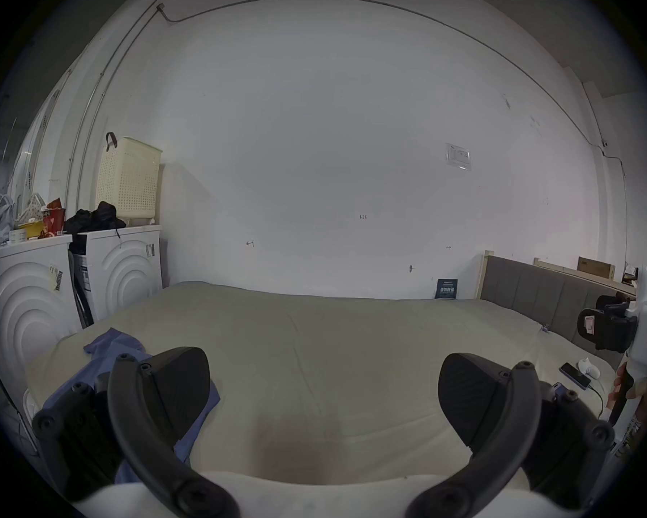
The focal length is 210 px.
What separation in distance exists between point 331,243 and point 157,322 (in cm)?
95.0

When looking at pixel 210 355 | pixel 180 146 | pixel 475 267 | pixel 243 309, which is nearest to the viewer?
pixel 210 355

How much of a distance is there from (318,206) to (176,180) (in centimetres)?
97.5

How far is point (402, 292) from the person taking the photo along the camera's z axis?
48.36 inches

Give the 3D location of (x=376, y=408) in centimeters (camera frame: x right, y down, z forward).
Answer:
(11.8, 33.8, 37.5)

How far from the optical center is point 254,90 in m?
1.00

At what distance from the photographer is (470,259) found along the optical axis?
1.22 meters

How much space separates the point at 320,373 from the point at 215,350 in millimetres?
322

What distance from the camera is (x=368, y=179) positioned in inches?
44.14

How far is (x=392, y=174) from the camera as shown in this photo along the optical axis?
3.675 ft

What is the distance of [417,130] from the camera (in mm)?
1077

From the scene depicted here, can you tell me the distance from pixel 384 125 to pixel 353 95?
287mm

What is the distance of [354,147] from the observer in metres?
1.09

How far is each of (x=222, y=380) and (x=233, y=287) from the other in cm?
84.5

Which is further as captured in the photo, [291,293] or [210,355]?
[291,293]

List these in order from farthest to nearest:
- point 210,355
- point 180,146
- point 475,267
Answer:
point 475,267, point 180,146, point 210,355

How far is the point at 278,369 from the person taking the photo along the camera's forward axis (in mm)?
495

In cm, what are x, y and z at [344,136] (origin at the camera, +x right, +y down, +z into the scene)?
(12.4, -73.0, 107.6)

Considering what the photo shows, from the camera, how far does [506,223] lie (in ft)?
3.90

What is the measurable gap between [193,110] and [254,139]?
1.930 ft

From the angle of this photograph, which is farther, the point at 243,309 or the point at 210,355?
the point at 243,309

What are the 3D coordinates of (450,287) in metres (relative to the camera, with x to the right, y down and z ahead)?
(0.874, 0.201, 1.237)
